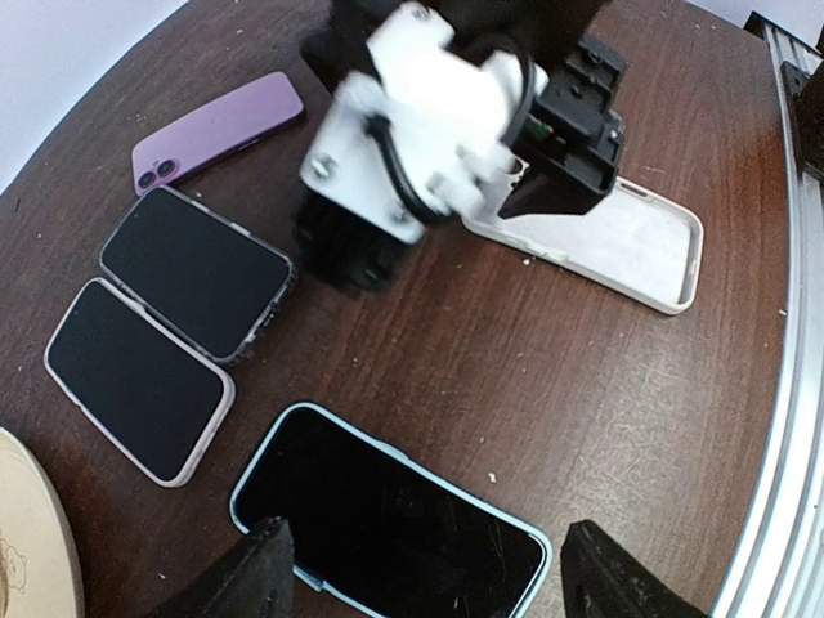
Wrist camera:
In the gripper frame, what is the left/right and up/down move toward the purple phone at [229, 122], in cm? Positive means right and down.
(-15.4, -10.8)
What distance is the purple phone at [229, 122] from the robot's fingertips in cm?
32.3
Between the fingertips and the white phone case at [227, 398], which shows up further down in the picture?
the fingertips
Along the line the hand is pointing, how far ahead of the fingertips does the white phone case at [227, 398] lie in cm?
11.3
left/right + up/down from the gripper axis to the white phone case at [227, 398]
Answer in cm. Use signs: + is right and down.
(-10.7, 3.8)
